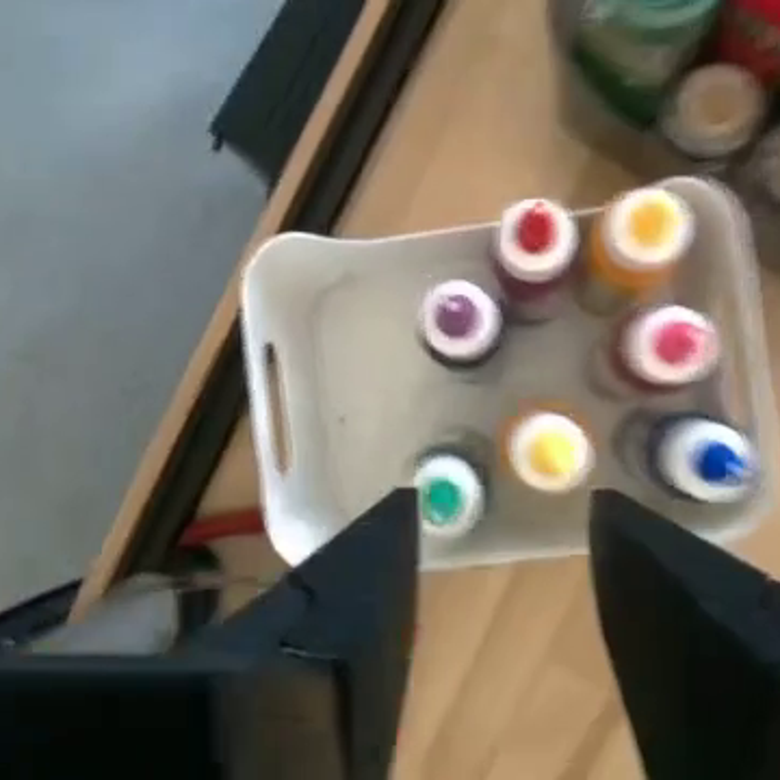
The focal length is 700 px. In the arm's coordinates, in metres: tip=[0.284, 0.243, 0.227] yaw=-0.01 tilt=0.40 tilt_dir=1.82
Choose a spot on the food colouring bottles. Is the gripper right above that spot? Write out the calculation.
Food colouring bottles: pixel (551, 451)
Going straight down, the gripper lands at: (511, 466)
Offset right in the image ≈ 0.014 m
Offset up in the image ≈ 0.005 m
Image right, in the arm's axes = (cos(yaw), sin(yaw)) = (cos(-0.01), sin(-0.01)) = (1.000, -0.010)
Image up, in the arm's axes = (-sin(yaw), cos(yaw)) = (0.010, 1.000)
Move = offset right * image right + offset up * image up = 0.014 * (1.000, -0.010) + 0.005 * (0.010, 1.000) = (0.014, 0.005) m
Target = tip + move = (0.284, 0.243) + (0.014, 0.005) = (0.298, 0.248) m
Length of the move = sqrt(0.014^2 + 0.005^2) = 0.015 m
Lined up (within 0.02 m)? 0.015 < 0.02, so yes
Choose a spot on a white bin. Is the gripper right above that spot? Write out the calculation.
White bin: pixel (345, 391)
Going straight down, the gripper lands at: (511, 466)
Offset right in the image ≈ -0.082 m
Offset up in the image ≈ 0.031 m
Image right, in the arm's axes = (cos(yaw), sin(yaw)) = (cos(-0.01), sin(-0.01)) = (1.000, -0.010)
Image up, in the arm's axes = (-sin(yaw), cos(yaw)) = (0.010, 1.000)
Move = offset right * image right + offset up * image up = -0.082 * (1.000, -0.010) + 0.031 * (0.010, 1.000) = (-0.082, 0.032) m
Target = tip + move = (0.284, 0.243) + (-0.082, 0.032) = (0.202, 0.275) m
Length of the move = sqrt((-0.082)^2 + 0.032^2) = 0.088 m
Lined up (within 0.02 m)? 0.088 >= 0.02, so no
